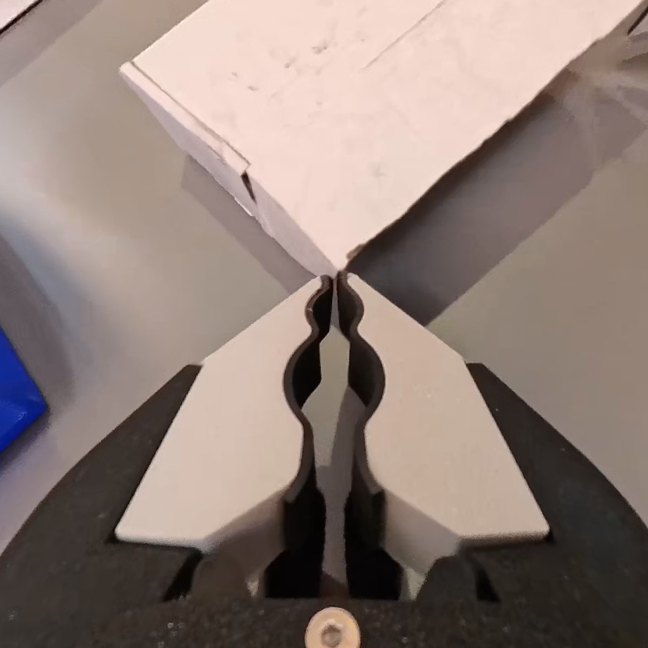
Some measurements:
**Please tell me whether the closed white mailer box seen at [384, 52] or the spot at [478, 167] is farther from the camera. Use a full sentence.**
Checking the closed white mailer box seen at [384, 52] against the spot at [478, 167], the farther from the camera turns out to be the spot at [478, 167].

**Q: distance between the spot at [385, 191] and the closed white mailer box seen at [384, 52]? Reply in plain English.**
Straight-line distance, the spot at [385, 191] to the closed white mailer box seen at [384, 52]: 59mm.

**please estimate depth for the spot at [20, 558]
Use a full sentence.**
Looking through the camera, the spot at [20, 558] is about 63mm away.

**Find the distance between the spot at [357, 527] and the spot at [522, 324]. Tell me briefly.**
The spot at [357, 527] and the spot at [522, 324] are 95mm apart.

